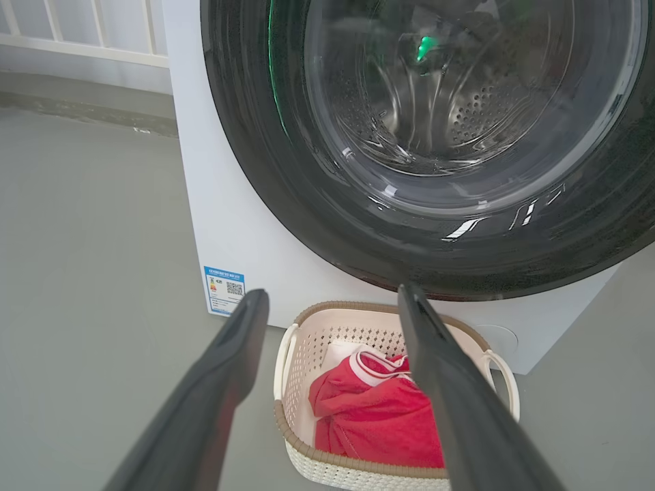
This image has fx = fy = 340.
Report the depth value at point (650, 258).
91.7 cm
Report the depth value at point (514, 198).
35.7 cm
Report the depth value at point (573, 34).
26.9 cm
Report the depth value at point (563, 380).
56.3 cm
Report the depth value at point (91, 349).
52.6 cm
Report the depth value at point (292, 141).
35.9 cm
